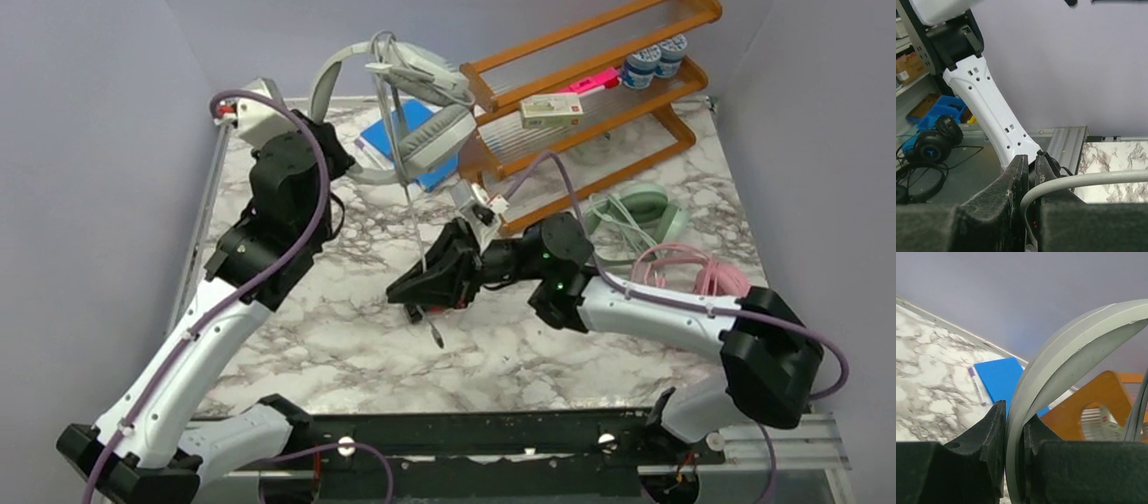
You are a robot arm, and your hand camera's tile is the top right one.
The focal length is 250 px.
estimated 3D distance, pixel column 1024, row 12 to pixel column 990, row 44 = 0.126 meters
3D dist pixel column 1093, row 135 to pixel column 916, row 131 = 2.093 meters
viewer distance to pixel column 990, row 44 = 0.637 meters
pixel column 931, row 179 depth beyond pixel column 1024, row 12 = 0.144 meters
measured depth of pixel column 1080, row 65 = 0.591 meters
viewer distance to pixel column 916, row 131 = 2.410 meters
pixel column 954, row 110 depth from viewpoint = 2.338 meters
